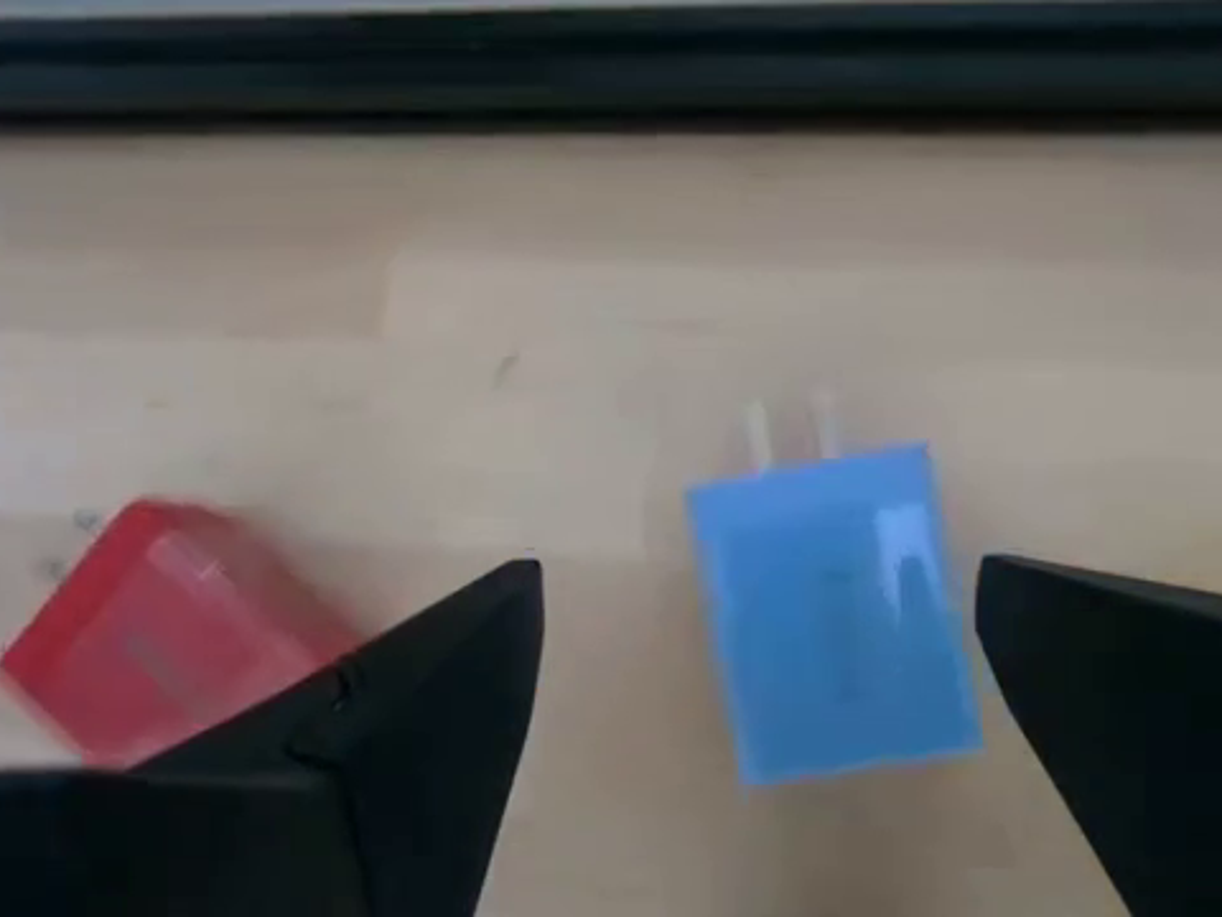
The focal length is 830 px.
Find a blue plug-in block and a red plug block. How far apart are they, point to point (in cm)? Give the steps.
Blue plug-in block: at (818, 538), depth ≈ 14.9 cm
Red plug block: at (179, 627), depth ≈ 16.2 cm
Offset across the image ≈ 12.5 cm
Depth offset = 16.2 - 14.9 = 1.3 cm
Total distance = sqrt(offset across the image^2 + depth offset^2) = sqrt(12.5^2 + 1.3^2) = 12.6 cm
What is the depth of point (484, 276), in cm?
19.5
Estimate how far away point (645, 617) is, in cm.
17.9
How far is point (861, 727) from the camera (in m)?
0.145
